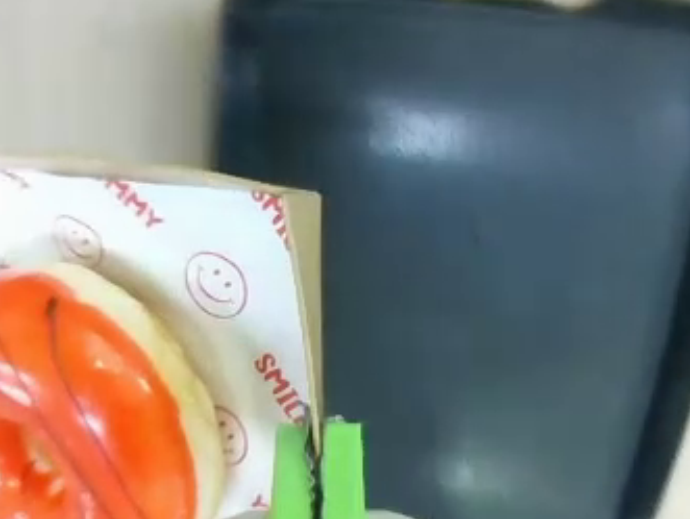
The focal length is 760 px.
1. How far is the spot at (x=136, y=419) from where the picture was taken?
6.4 in
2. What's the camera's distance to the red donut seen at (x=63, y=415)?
6.5 in
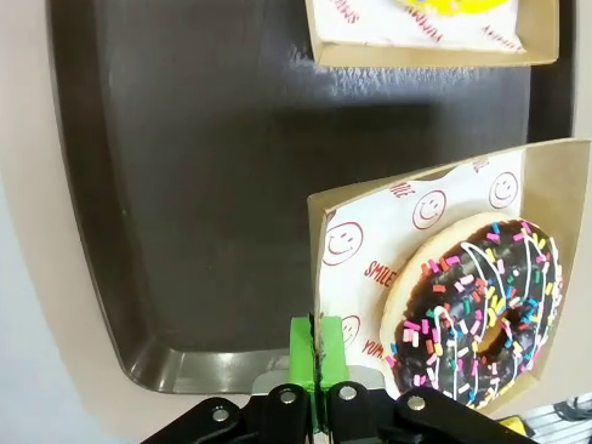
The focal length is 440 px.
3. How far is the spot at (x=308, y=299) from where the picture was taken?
10.9 in
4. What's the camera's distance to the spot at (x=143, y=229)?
10.1 in
